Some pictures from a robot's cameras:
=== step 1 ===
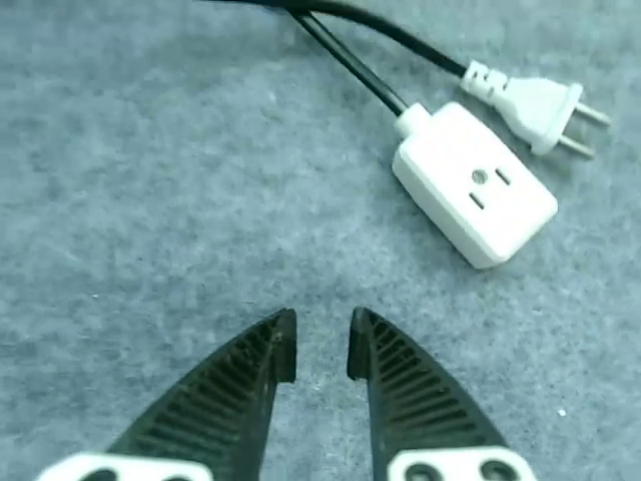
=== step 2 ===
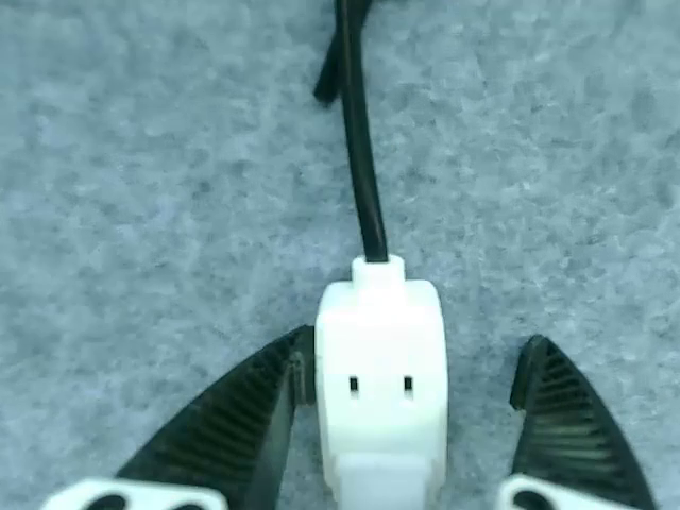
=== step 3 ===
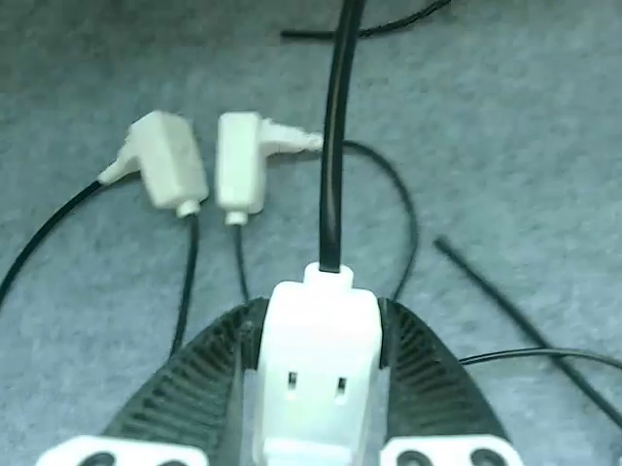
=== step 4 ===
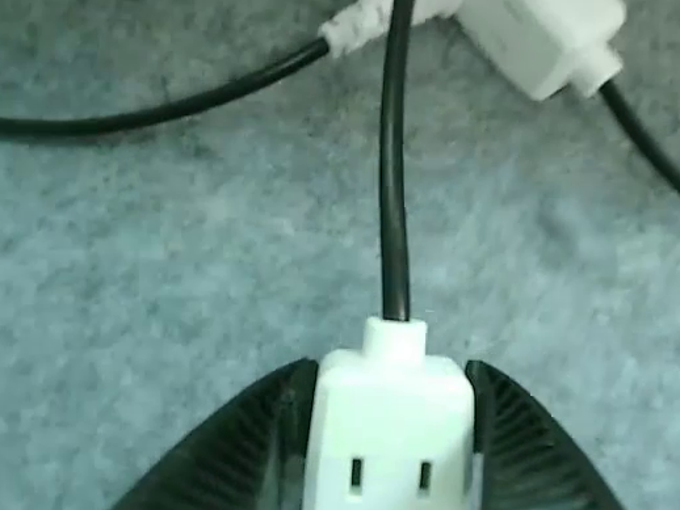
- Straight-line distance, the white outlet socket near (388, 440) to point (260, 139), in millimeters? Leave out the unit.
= 82
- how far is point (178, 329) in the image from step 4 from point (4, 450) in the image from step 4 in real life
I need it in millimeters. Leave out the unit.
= 41
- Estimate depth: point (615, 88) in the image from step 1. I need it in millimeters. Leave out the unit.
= 169
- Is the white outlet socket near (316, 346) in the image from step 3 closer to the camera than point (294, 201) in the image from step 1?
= Yes.
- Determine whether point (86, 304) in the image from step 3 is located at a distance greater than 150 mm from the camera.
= Yes.
